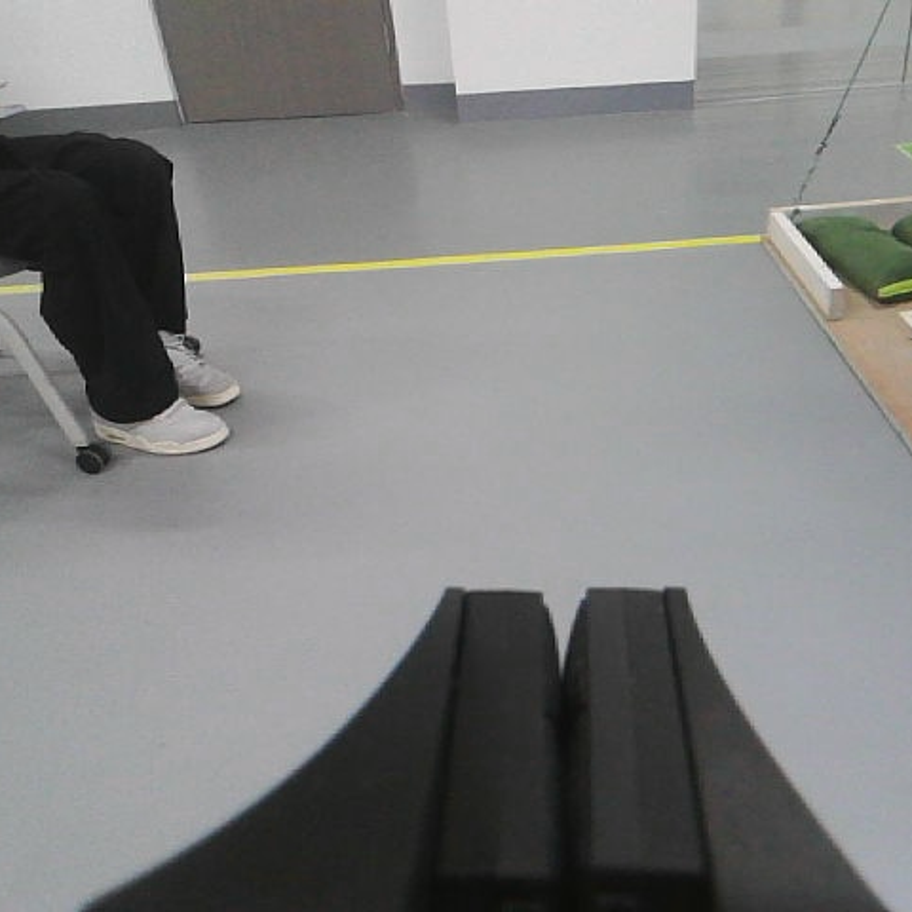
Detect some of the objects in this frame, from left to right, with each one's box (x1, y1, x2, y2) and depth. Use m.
white sneaker: [93, 399, 230, 454]; 1.815 m
white sneaker: [160, 331, 241, 408]; 1.951 m

